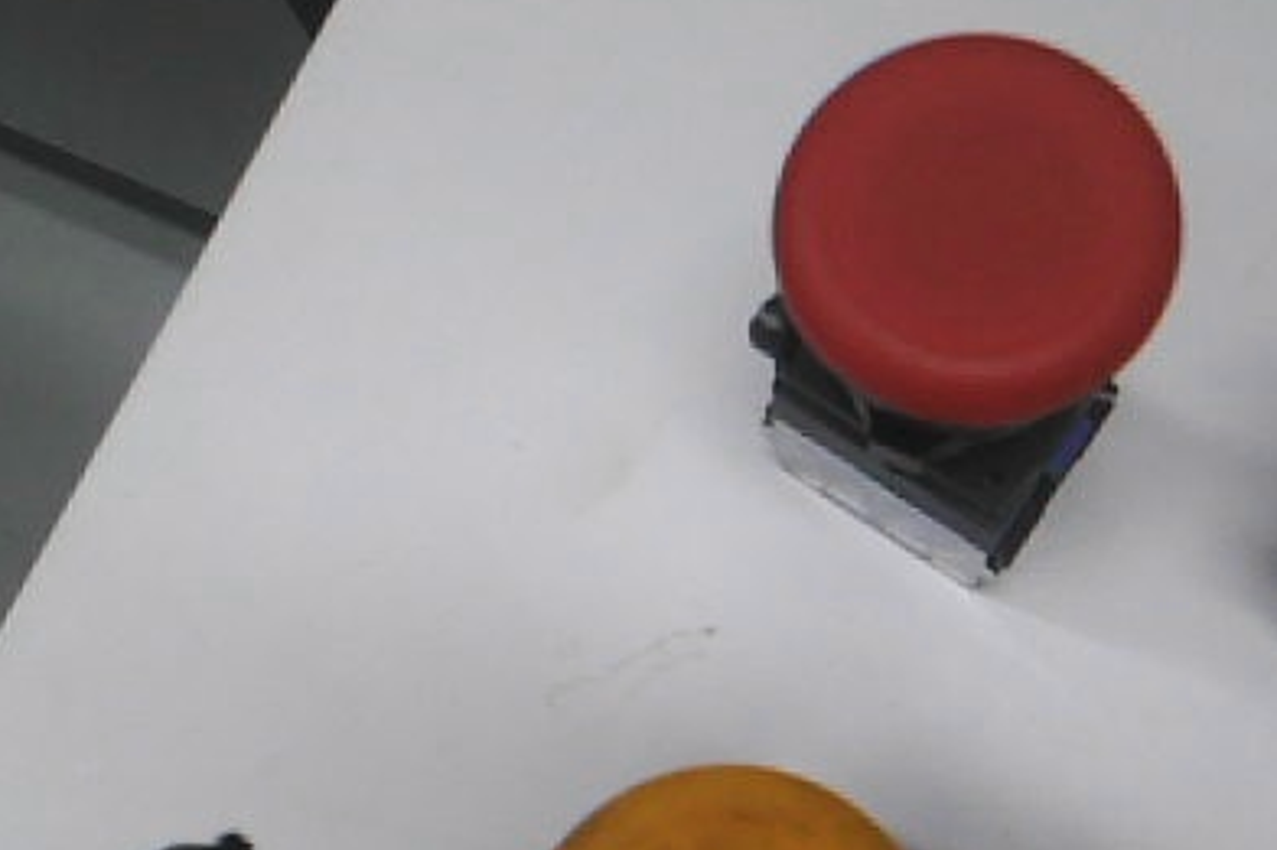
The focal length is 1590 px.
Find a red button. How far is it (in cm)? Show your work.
Position in the image: (982, 197)
Opposite edges: (776, 231), (1180, 231)
Span in pixels = 1180 − 776 = 404 px
Real span ≈ 3.7 cm
Distance = focal length × real span ÷ span in pixels = 1590 × 3.7 ÷ 404 = 14.6 cm
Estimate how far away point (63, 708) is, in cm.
21.8
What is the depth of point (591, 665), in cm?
21.7
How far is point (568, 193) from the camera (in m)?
0.23
